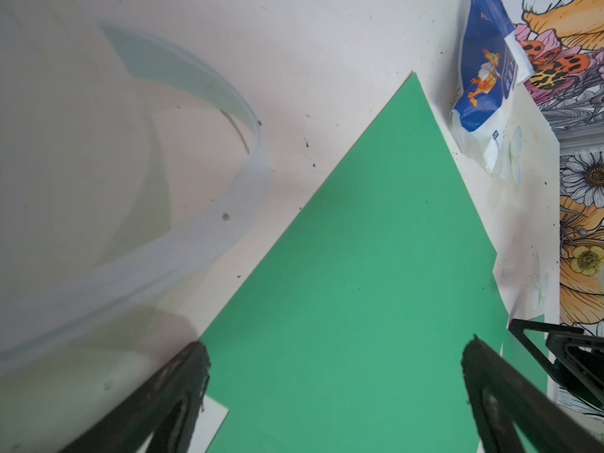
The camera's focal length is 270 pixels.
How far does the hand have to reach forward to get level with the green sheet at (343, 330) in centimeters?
3.7 centimetres
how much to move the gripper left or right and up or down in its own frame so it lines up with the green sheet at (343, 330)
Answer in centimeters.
0.2 centimetres right, 3.1 centimetres down
